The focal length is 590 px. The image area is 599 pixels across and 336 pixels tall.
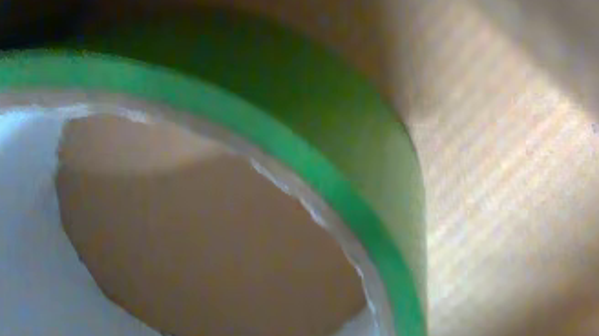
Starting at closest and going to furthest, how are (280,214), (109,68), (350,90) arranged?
(109,68)
(350,90)
(280,214)

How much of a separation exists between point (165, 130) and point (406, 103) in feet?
0.17

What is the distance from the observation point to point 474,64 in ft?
0.38

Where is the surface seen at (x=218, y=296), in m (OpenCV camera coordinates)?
(-0.019, 0.031, 0.147)

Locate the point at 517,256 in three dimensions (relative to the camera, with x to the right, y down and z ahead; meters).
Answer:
(0.049, 0.020, 0.128)

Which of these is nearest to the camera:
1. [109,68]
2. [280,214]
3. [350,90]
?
[109,68]

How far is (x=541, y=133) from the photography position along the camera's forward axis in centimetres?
11.7

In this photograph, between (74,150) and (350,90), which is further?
(74,150)

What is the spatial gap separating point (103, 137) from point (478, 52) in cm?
8.2

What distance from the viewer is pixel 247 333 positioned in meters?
0.15

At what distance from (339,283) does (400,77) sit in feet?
0.17

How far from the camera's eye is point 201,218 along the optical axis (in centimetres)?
13.9

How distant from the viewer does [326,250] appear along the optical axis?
0.446 feet

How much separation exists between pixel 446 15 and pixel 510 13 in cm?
1.2

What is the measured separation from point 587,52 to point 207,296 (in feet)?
0.33

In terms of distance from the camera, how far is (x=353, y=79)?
0.390ft

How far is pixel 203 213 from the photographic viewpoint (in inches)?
5.46

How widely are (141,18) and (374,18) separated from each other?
0.05 m

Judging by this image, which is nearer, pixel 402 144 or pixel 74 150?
pixel 402 144

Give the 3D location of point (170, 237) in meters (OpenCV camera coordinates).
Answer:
(-0.029, 0.016, 0.143)

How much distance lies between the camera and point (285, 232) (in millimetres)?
136

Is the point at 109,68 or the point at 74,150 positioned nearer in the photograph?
the point at 109,68

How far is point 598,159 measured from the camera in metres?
0.12
